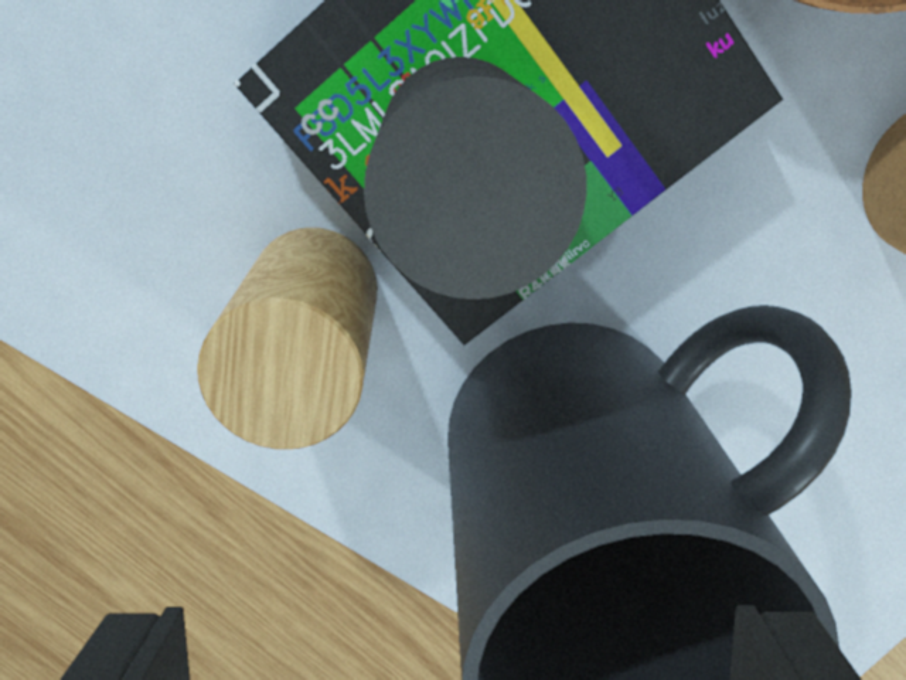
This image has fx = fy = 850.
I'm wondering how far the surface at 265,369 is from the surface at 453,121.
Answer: 3.0 in
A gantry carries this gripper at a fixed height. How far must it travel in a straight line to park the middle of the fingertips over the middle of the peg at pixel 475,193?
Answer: 2.1 in
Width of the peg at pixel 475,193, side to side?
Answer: 1.5 in
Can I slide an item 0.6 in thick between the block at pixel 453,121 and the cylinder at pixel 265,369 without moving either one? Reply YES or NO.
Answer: NO
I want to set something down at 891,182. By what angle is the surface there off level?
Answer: 87 deg
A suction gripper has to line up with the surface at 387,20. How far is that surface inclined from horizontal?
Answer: 0 deg
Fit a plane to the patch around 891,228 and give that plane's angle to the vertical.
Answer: 3 deg
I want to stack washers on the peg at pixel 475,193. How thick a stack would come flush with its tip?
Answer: 2.6 in
